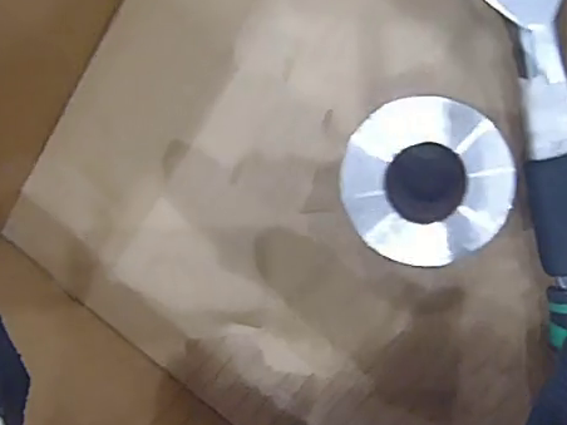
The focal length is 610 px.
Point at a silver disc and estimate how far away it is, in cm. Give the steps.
Location: (483, 139)
Edge pixels: (389, 103), (465, 255)
Span in pixels = sqrt((465 - 389)^2 + (255 - 103)^2) = 170 px
True span ≈ 4.3 cm
Distance from the camera = focal length * true span / span in pixels = 610 * 4.3 / 170 = 15.4 cm
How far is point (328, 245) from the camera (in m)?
0.197
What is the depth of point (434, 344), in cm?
19.5
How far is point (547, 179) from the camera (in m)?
0.160
